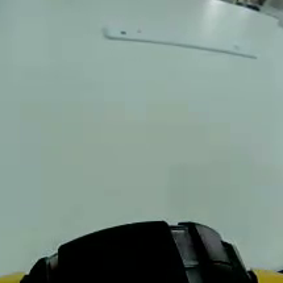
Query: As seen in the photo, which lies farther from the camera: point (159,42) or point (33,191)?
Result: point (159,42)
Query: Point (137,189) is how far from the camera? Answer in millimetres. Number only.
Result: 200
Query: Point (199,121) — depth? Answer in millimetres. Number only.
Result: 283
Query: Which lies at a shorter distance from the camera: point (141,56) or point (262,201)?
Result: point (262,201)
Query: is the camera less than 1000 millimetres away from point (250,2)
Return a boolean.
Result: False
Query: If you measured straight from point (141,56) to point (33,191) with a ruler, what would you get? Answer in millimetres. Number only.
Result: 266
